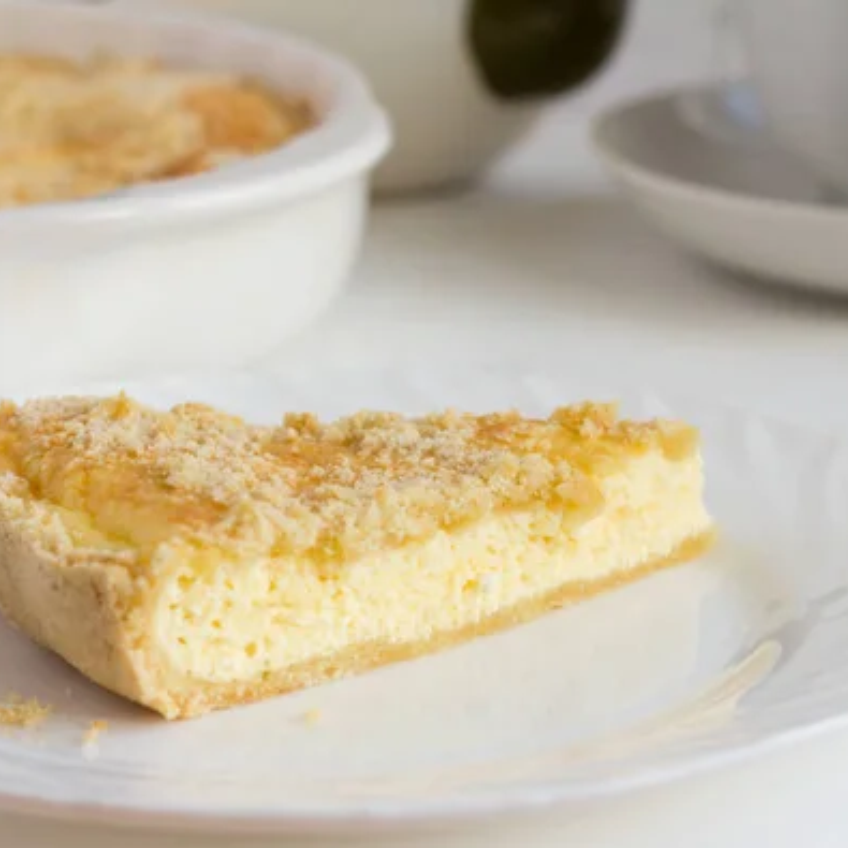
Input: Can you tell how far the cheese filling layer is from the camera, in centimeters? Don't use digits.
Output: Forty-four centimetres.
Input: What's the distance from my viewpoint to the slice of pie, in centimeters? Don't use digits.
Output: Forty-two centimetres.
